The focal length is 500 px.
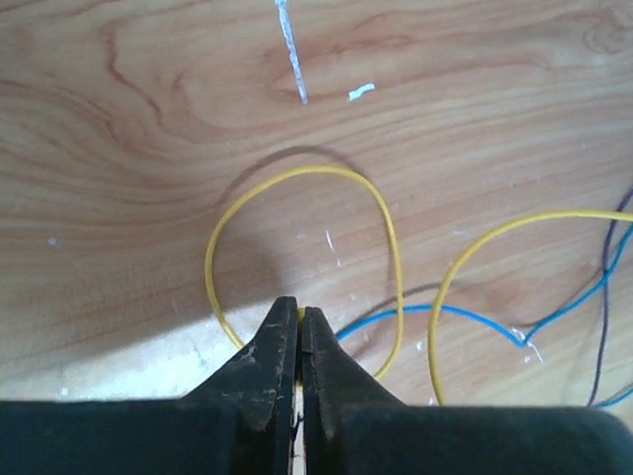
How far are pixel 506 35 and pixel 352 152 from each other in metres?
0.070

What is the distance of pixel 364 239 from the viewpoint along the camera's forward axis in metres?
0.167

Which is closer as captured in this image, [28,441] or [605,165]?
[28,441]

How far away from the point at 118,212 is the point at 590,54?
0.181 meters

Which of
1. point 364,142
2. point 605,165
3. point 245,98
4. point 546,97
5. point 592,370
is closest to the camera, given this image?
point 245,98

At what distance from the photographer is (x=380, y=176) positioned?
16.4 centimetres

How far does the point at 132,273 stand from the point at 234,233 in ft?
0.101

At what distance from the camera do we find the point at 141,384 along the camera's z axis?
14.4cm

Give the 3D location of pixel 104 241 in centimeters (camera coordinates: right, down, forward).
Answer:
(-5.6, 0.1, 12.9)

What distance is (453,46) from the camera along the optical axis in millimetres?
164

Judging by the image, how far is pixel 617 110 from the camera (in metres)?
0.210

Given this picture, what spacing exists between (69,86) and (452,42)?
0.115 metres

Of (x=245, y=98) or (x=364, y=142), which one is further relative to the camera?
(x=364, y=142)

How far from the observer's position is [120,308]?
0.135 m

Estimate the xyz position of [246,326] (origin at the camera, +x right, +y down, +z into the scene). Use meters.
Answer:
(-0.022, 0.028, 0.155)

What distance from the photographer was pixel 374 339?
0.594 ft

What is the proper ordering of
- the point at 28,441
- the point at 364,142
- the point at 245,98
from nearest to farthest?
the point at 28,441 → the point at 245,98 → the point at 364,142

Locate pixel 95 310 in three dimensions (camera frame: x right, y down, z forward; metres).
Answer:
(-0.060, 0.020, 0.132)

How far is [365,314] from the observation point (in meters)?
0.176

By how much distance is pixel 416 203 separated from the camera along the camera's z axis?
0.174 m

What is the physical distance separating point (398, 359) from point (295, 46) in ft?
0.385

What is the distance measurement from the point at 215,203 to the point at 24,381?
70 millimetres

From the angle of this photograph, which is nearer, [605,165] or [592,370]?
[605,165]
